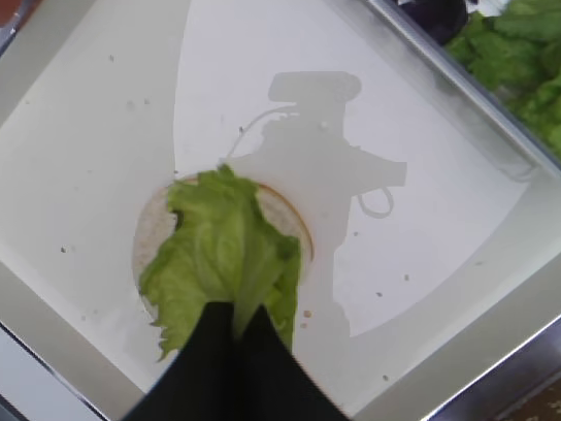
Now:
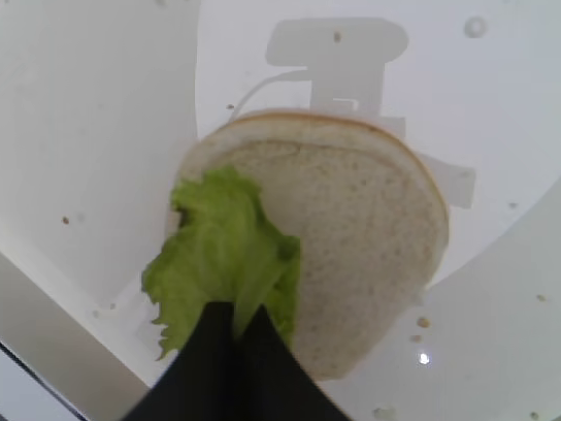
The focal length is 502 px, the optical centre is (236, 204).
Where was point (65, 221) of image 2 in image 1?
[63, 250]
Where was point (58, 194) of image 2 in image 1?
[58, 232]
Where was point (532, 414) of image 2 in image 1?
[384, 376]
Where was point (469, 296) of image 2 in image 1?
[336, 295]
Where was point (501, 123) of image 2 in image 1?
[344, 182]
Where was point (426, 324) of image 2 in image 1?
[310, 315]
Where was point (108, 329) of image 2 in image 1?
[93, 329]
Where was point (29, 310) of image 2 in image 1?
[35, 315]
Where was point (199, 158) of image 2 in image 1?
[154, 206]
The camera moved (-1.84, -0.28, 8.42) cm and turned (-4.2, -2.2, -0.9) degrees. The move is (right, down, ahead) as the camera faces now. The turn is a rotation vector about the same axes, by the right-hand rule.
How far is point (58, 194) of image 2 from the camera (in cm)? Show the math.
In image 1: (58, 232)
Lens distortion: small
Corrected for the turn = (58, 232) rotated by (4.2, 2.2, 0.9) degrees = (79, 192)
Parallax in x = 79 - 58 = 21 px
Pixels from centre = 79 - 236 = -157 px
Depth = (focal length * move right - pixels from centre * move ahead) / parallax = (502 * (-1.84) - (-157) * 8.42) / 21 = (-923.68 - (-1321.94)) / 21 = 398.26 / 21 = 19.0 cm
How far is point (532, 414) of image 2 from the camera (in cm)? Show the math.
In image 1: (384, 376)
Lens distortion: small
Corrected for the turn = (384, 376) rotated by (4.2, 2.2, 0.9) degrees = (399, 340)
Parallax in x = 399 - 532 = -133 px
Pixels from centre = 399 - 236 = 163 px
Depth = (focal length * move right - pixels from centre * move ahead) / parallax = (502 * (-1.84) - 163 * 8.42) / (-133) = (-923.68 - 1372.46) / (-133) = -2296.14 / (-133) = 17.3 cm
